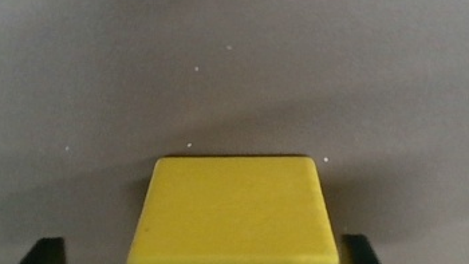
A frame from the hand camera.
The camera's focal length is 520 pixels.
The left/right displacement of the block at 231,253 relative to the tool tip is nine millimetres to the right.
